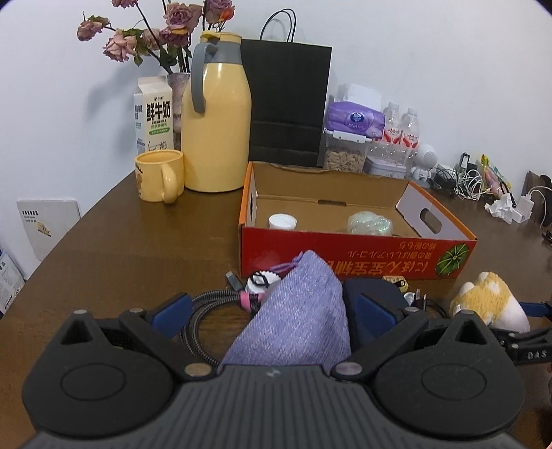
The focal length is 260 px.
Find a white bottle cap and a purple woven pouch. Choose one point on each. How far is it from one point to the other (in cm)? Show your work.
White bottle cap: pixel (280, 220), depth ≈ 38.2 cm
Purple woven pouch: pixel (299, 326), depth ≈ 17.3 cm
Offset across the image ≈ 8.3 cm
Depth offset = 38.2 − 17.3 = 20.9 cm
Straight-line distance = √(offset across the image² + depth offset²) = √(8.3² + 20.9²) = 22.5 cm
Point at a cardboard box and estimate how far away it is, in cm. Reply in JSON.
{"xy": [430, 244], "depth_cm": 27.8}
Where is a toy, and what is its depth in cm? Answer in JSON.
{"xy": [489, 298], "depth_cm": 21.2}
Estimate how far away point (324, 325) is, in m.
0.179
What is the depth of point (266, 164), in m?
0.450
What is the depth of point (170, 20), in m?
0.338
